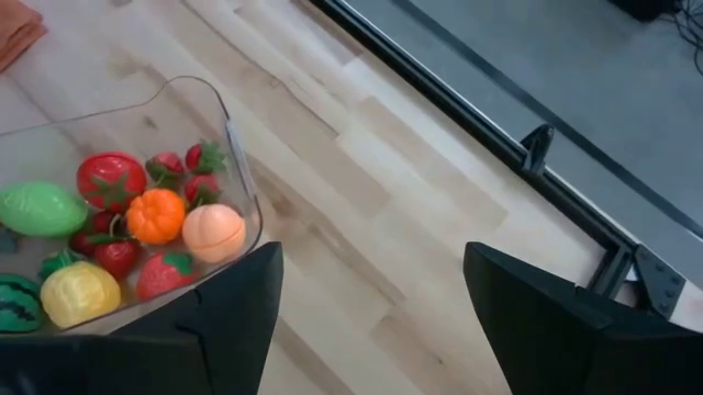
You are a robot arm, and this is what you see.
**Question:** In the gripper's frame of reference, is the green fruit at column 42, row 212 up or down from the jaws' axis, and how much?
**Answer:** down: 0.062 metres

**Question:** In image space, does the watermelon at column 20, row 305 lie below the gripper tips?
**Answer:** yes

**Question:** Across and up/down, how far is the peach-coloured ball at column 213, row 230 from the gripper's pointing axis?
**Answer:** left: 0.130 metres / down: 0.081 metres

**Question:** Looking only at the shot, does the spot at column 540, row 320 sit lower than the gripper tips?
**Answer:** yes

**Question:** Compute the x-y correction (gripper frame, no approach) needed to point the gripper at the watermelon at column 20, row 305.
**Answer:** left: 0.260 metres / down: 0.114 metres

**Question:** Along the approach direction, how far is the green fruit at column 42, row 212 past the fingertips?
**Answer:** 0.180 metres

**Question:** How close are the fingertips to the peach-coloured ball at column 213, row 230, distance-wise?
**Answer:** 0.240 metres

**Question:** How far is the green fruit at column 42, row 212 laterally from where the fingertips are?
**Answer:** left: 0.273 metres

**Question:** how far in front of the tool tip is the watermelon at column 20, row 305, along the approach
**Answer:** 0.125 metres

